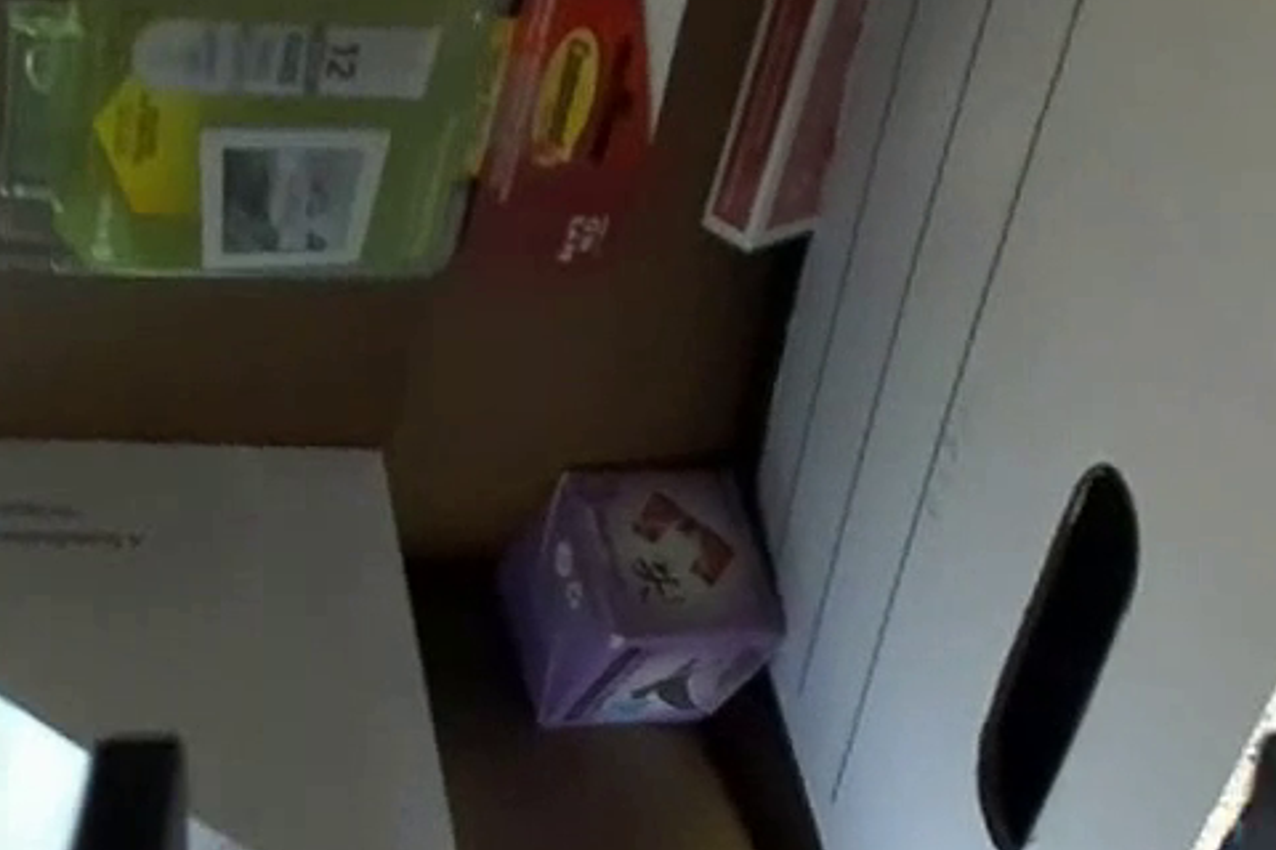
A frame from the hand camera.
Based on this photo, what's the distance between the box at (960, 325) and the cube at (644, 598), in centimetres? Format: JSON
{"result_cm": 15.5}
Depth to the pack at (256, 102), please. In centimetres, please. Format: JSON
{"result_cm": 45.8}
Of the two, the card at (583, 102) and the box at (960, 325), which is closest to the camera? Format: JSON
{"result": "box"}
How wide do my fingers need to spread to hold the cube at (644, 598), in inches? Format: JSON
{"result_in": 3.2}
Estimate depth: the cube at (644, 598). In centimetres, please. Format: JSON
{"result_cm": 55.6}
